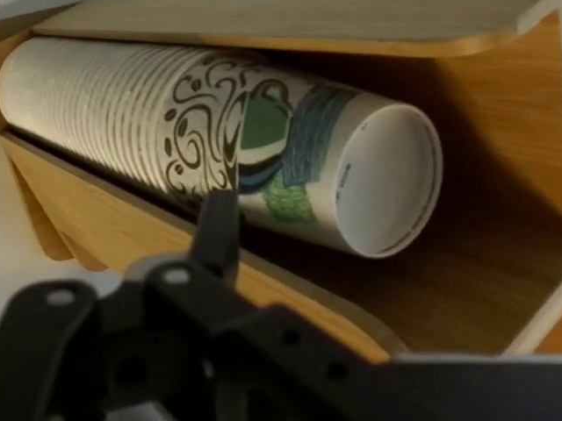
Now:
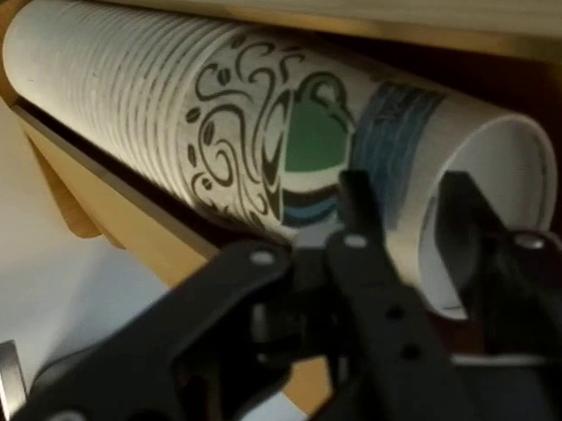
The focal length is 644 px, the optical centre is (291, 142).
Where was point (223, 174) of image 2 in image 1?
[192, 158]
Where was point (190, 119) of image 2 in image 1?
[167, 118]
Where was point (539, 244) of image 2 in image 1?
on the gripper
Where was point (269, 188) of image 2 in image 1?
[228, 164]
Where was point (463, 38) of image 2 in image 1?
[365, 43]
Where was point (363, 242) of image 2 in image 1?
on the gripper
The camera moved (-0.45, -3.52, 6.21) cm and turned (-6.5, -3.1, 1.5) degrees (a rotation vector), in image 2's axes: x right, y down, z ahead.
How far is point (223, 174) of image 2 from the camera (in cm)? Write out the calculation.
Same point in image 1: (192, 158)
Lens distortion: small
Without the rotation = (192, 158) rotated by (6.5, 3.1, -1.5) degrees = (227, 87)
Disparity in y = 87 - 174 = -87 px
Pixels from centre = 87 - 142 = -55 px
Depth = (focal length * move down - pixels from centre * move ahead) / disparity = (644 * (-3.52) - (-55) * 6.21) / (-87) = (-2266.88 - (-341.55)) / (-87) = -1925.33 / (-87) = 22.1 cm
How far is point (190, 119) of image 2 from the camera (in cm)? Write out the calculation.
Same point in image 1: (167, 118)
Lens distortion: small
Without the rotation = (167, 118) rotated by (6.5, 3.1, -1.5) degrees = (200, 48)
Disparity in y = 48 - 119 = -71 px
Pixels from centre = 48 - 142 = -94 px
Depth = (focal length * move down - pixels from centre * move ahead) / disparity = (644 * (-3.52) - (-94) * 6.21) / (-71) = (-2266.88 - (-583.74)) / (-71) = -1683.14 / (-71) = 23.7 cm
